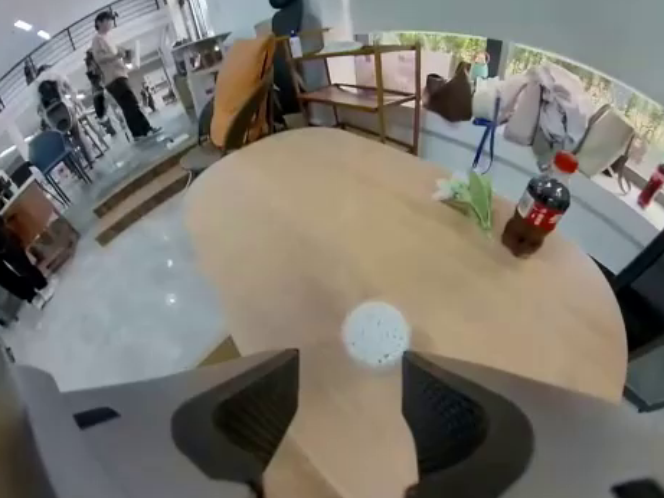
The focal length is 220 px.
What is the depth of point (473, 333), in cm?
22.7
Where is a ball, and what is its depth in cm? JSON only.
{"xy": [378, 333], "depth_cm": 17.4}
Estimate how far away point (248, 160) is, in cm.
56.2
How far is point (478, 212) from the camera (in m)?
0.319
